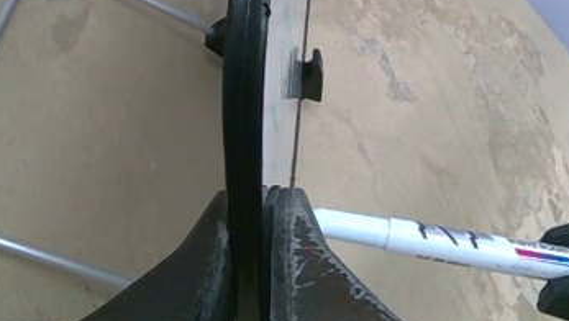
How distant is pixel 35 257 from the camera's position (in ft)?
0.86

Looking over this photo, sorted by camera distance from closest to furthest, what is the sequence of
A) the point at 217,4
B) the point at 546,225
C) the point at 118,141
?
the point at 118,141 → the point at 217,4 → the point at 546,225

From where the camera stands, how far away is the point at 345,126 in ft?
1.40

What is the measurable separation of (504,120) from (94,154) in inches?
14.83

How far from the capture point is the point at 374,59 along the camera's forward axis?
48.8 centimetres

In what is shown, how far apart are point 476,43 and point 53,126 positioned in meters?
0.43

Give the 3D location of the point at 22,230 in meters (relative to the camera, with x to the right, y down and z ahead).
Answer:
(-0.097, 0.025, 0.266)

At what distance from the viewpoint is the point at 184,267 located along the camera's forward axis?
0.329 ft

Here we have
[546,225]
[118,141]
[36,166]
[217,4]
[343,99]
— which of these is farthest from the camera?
[546,225]

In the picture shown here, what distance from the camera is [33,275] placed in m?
0.26

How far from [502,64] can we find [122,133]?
1.366 feet

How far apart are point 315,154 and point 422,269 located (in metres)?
0.09

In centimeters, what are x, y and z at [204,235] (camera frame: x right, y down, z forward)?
(-1.3, 1.2, 11.5)

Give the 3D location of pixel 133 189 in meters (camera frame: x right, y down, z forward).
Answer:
(-0.064, 0.012, 0.306)

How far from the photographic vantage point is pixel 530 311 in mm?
460

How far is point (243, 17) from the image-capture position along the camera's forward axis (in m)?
0.10

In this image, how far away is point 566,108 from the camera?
26.62 inches

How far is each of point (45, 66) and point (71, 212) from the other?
0.07 metres

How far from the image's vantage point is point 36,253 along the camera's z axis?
0.26 meters

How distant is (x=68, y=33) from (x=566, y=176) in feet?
1.45

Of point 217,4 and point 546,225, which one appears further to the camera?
point 546,225

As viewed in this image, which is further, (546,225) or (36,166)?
(546,225)
